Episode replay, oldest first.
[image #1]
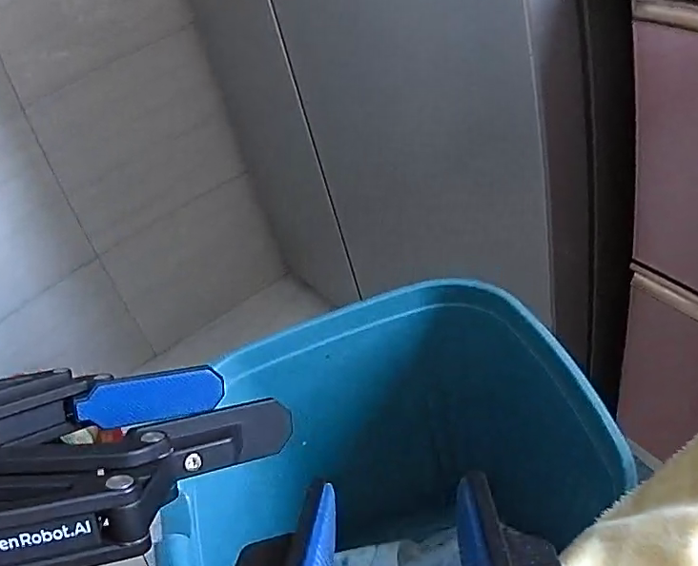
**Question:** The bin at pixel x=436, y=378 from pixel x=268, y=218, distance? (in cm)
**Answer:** 118.1 centimetres

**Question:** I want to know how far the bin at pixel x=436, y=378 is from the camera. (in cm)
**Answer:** 34.5 centimetres

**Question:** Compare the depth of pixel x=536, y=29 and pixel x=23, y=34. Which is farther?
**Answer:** pixel x=23, y=34

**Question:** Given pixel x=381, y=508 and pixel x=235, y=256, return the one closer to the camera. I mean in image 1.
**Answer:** pixel x=381, y=508

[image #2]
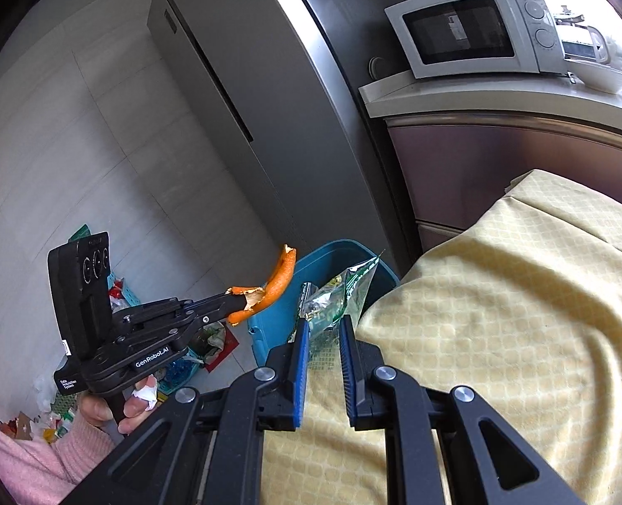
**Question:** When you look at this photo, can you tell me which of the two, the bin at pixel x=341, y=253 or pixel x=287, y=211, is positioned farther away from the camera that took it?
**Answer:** pixel x=287, y=211

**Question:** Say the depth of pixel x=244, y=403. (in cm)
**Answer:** 6.2 centimetres

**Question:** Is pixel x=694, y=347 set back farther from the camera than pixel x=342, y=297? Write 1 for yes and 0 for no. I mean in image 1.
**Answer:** 0

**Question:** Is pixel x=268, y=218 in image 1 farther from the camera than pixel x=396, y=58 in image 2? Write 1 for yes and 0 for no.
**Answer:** 1

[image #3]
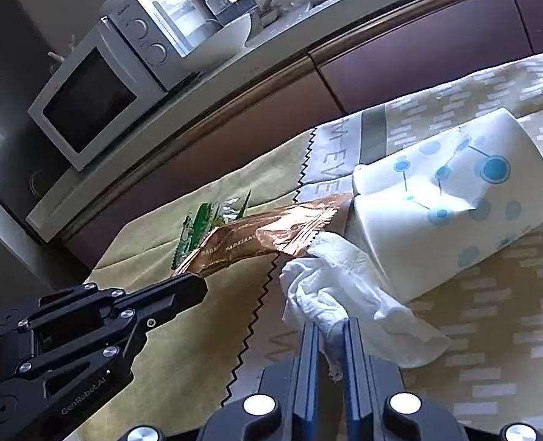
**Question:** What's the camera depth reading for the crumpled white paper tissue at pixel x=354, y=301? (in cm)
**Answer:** 13.0 centimetres

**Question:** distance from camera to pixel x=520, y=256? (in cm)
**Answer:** 13.5 centimetres

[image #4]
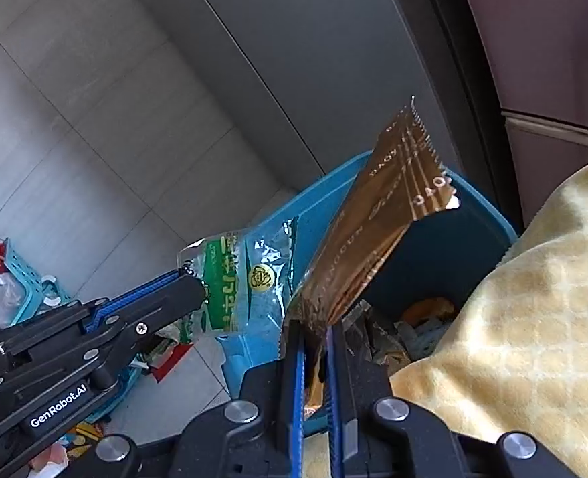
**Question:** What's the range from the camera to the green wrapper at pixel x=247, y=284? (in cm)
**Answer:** 19.7 centimetres

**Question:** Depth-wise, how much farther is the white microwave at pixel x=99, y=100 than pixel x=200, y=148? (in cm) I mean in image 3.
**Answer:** 17.5 centimetres

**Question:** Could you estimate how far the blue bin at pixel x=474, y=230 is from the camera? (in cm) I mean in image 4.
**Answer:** 25.3 centimetres

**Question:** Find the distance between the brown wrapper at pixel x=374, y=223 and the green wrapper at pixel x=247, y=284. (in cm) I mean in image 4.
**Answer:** 11.3 centimetres

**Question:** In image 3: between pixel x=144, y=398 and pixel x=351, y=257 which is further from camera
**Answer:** pixel x=144, y=398

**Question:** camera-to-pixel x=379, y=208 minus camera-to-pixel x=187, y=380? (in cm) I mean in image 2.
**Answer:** -51.6 centimetres

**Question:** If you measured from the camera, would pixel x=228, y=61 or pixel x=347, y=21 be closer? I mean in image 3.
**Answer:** pixel x=347, y=21

